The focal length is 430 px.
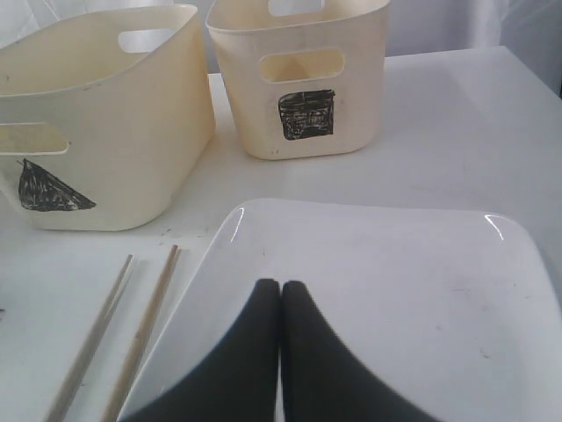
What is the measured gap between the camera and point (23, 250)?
1.359ft

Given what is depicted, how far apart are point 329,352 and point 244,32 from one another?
342 millimetres

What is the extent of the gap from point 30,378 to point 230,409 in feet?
0.989

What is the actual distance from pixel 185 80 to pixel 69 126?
5.47 inches

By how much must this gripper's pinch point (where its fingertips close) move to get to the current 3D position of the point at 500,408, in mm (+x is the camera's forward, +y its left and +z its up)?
(117, -121, -85)

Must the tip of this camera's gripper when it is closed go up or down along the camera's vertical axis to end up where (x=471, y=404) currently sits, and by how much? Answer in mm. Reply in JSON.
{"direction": "down", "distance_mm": 85}

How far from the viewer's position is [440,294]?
0.302 metres

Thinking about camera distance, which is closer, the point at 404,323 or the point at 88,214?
the point at 404,323

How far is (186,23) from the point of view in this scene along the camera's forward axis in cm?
42.5

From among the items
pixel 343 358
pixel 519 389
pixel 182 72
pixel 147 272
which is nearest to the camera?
pixel 343 358

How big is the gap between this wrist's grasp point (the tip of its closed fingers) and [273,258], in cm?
23.4

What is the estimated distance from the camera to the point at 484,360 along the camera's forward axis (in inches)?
10.26

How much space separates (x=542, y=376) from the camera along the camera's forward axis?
0.248 metres

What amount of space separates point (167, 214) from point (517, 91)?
431mm

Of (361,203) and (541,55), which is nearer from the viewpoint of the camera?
(361,203)

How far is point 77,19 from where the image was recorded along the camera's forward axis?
20.57 inches

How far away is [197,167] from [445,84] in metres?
0.339

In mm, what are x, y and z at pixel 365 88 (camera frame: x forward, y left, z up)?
(414, -82, 100)

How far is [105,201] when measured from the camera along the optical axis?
386 mm

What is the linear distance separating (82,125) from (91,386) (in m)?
0.186

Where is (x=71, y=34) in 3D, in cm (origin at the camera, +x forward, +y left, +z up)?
(52.0, 24.8, 18.8)

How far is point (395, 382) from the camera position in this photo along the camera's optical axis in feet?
0.843

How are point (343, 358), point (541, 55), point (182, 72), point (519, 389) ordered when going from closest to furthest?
point (343, 358), point (519, 389), point (182, 72), point (541, 55)

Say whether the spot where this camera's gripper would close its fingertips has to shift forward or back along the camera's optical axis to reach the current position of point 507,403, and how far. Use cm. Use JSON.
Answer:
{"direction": "forward", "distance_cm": 11.9}

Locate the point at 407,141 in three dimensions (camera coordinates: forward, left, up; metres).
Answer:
(0.470, -0.138, 0.056)

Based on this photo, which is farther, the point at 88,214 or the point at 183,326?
the point at 88,214

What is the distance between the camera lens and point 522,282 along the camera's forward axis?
0.300 meters
